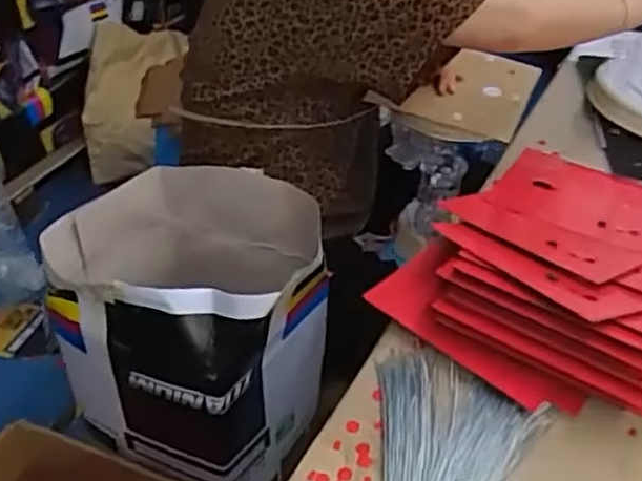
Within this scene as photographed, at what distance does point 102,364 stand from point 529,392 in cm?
52.6

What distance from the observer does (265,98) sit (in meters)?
1.049

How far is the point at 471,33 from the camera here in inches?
34.31

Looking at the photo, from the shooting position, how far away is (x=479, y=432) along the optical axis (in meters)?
0.713

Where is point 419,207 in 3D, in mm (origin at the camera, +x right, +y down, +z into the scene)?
(173, -58, 1253)

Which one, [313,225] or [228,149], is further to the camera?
[228,149]

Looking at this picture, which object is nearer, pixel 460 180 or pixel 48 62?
pixel 460 180

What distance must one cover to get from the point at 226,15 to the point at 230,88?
10.6 centimetres

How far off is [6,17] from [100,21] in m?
0.322

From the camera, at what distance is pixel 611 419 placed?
0.741m

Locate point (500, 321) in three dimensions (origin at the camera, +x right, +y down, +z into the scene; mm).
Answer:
(185, 83, 744)

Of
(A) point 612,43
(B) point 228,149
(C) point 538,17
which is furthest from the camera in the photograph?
(A) point 612,43

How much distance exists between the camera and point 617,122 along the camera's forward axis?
113.6 centimetres

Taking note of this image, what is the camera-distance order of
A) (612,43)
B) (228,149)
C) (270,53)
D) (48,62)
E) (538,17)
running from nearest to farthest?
(538,17) < (270,53) < (228,149) < (612,43) < (48,62)

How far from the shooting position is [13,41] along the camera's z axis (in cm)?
186.3

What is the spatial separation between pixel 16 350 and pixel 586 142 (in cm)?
136.4

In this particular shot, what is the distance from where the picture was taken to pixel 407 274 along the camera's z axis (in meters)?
0.841

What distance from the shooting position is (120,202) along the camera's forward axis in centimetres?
94.7

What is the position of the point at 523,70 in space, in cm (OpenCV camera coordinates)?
(31.9, -26.7, 112.0)

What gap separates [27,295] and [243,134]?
1.044 m

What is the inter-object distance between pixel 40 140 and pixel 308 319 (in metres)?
1.457

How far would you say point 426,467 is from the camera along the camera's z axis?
67.5 cm

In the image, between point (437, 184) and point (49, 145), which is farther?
point (49, 145)
